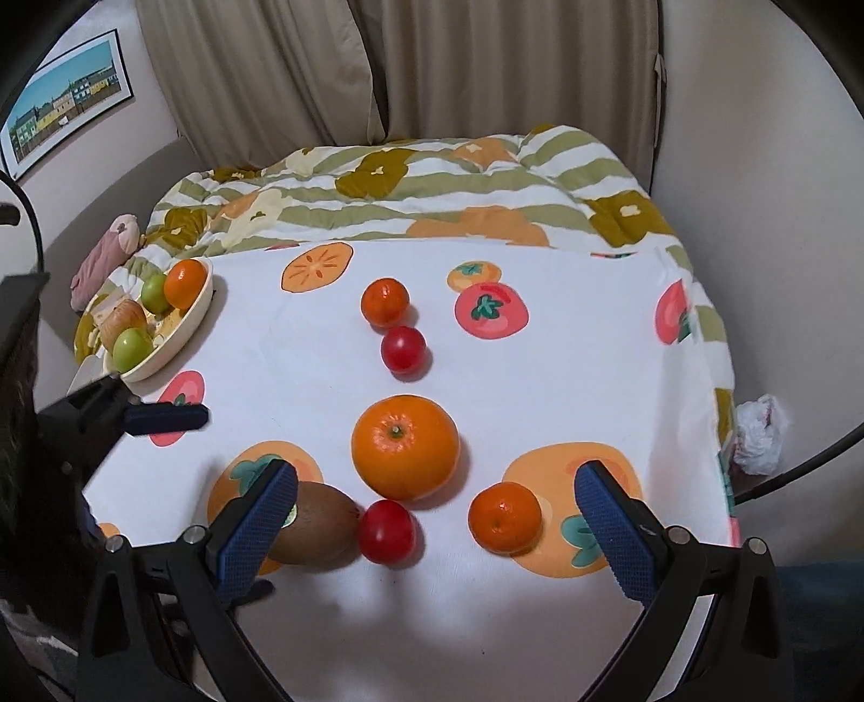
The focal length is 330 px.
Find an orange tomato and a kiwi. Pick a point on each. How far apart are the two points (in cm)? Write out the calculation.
Orange tomato: at (384, 301), depth ≈ 23.8 cm
Kiwi: at (316, 532), depth ≈ 14.1 cm
Difference in the image plane ≈ 13.1 cm
Depth difference = 23.8 − 14.1 = 9.7 cm
Distance = √(difference in the image plane² + depth difference²) = √(13.1² + 9.7²) = 16.3 cm
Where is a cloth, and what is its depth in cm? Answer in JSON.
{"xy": [539, 378], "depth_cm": 21.5}
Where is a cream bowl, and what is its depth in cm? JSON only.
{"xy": [186, 324], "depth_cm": 26.8}
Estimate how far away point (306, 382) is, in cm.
24.0
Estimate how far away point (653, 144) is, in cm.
80.5
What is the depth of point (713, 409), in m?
0.125
